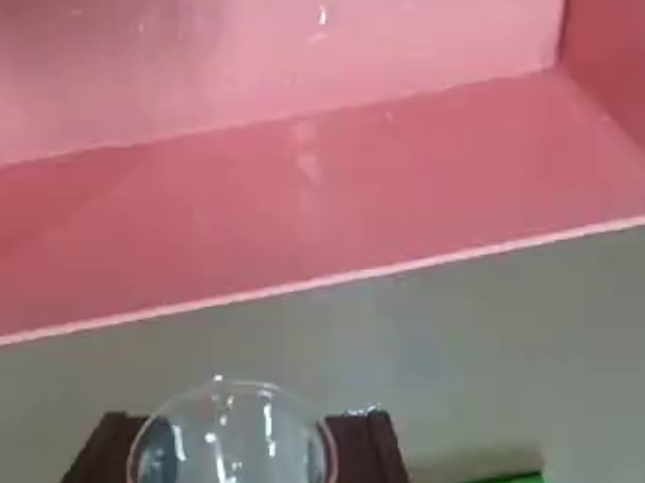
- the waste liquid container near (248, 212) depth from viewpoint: 30 cm
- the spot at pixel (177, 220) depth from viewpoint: 29 cm
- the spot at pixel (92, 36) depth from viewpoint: 29 cm
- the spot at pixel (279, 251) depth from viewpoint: 28 cm
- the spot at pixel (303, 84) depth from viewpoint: 32 cm
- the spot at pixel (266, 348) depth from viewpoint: 45 cm
